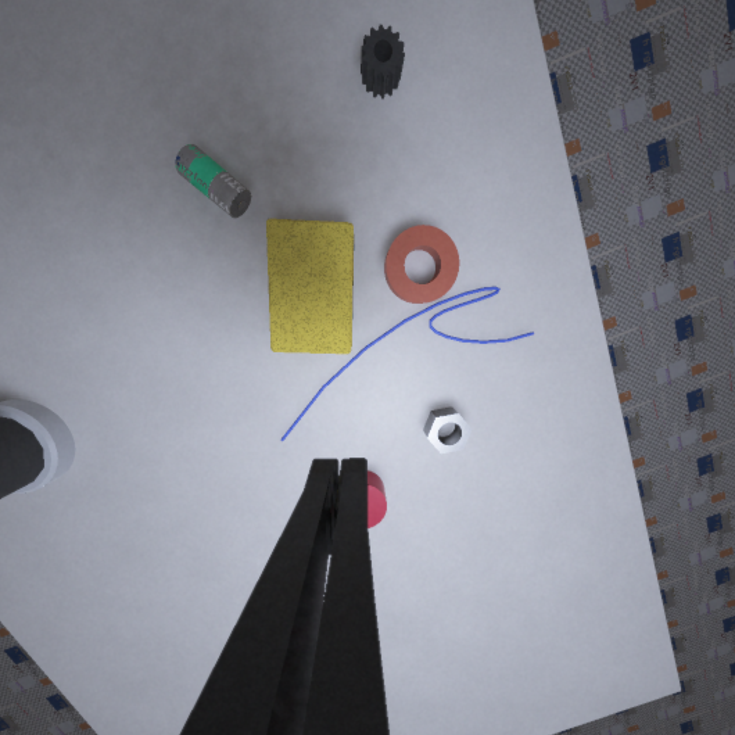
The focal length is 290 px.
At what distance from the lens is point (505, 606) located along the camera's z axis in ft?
1.124

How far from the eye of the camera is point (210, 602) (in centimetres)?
32.7

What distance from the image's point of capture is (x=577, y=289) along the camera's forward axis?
0.901ft

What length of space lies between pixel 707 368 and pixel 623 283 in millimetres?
558

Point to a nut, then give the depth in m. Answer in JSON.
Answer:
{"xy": [454, 437], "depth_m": 0.288}

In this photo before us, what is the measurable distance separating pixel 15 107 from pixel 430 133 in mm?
334

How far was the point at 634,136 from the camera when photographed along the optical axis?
1034 mm

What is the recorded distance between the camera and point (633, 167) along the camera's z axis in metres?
1.052

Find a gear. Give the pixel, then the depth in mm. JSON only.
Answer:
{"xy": [377, 71], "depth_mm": 218}

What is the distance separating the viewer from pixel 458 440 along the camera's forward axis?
0.917ft

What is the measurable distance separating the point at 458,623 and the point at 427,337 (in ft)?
1.163

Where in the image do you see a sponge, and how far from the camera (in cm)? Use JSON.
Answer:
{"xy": [309, 286], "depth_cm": 23.0}

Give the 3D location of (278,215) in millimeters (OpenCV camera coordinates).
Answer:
(-79, -133, 254)

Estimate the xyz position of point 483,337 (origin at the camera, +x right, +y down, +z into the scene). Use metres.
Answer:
(0.113, -0.029, 0.280)

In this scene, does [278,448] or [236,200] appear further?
[278,448]

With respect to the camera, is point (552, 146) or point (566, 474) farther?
point (566, 474)

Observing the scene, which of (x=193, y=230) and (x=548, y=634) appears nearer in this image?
(x=193, y=230)

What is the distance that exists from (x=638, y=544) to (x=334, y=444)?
1.247 feet

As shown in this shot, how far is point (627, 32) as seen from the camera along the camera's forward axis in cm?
97.5

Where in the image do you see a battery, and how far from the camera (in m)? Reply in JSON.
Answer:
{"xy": [212, 180], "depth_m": 0.224}

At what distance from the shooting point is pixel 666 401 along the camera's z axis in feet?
4.032
